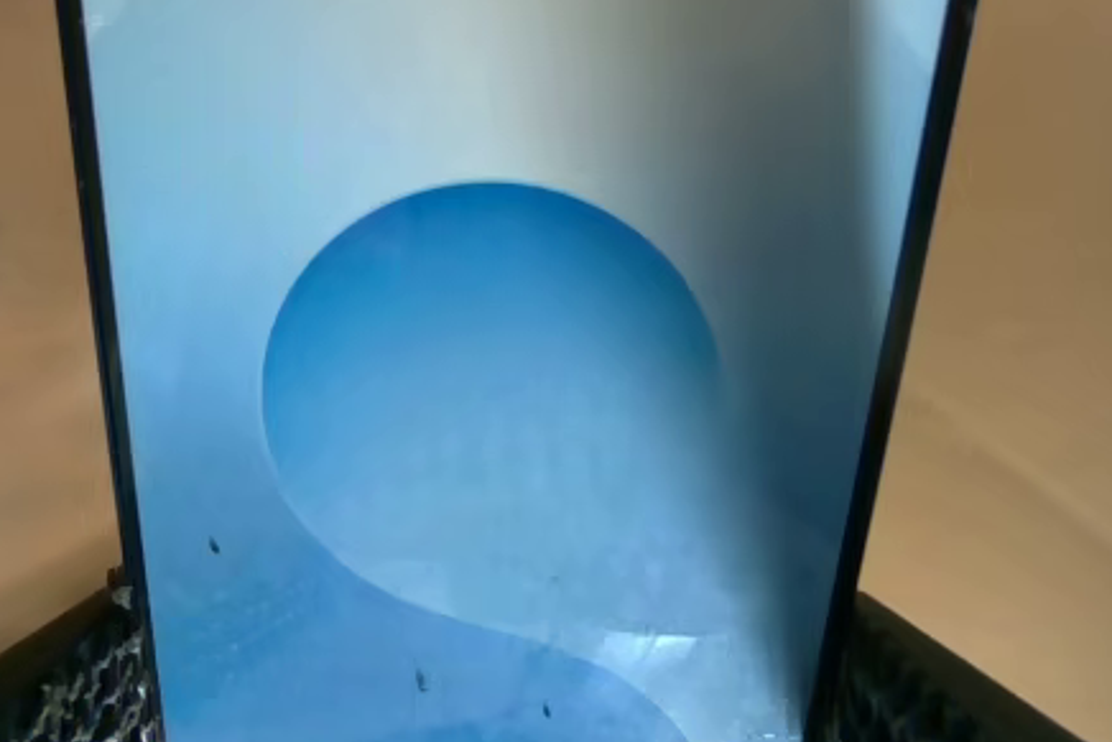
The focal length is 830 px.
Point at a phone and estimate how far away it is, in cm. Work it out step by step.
Position in the image: (513, 128)
Endpoints: (100, 341), (906, 341)
Apparent span = 906 - 100 = 806 px
Actual span: about 7.6 cm
Distance from the camera = focal length * actual span / apparent span = 830 * 7.6 / 806 = 7.8 cm
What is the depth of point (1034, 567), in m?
0.793
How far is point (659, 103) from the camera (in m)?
0.071
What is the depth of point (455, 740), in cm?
9.2
